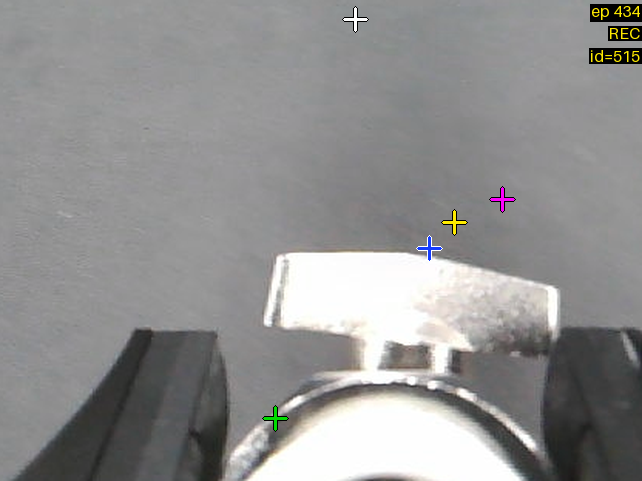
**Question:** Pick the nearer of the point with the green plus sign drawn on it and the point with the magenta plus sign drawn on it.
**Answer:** The point with the green plus sign drawn on it is in front.

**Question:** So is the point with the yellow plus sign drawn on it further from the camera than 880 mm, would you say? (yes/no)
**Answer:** No

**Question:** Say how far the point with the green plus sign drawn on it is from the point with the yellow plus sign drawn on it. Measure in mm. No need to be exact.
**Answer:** roughly 282 mm

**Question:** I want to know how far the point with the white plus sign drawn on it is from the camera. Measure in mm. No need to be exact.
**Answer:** Looks like 435 mm.

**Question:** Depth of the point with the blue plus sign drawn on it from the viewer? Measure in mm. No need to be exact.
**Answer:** Around 372 mm.

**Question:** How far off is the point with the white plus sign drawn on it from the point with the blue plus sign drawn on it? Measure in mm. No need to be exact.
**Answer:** ~151 mm

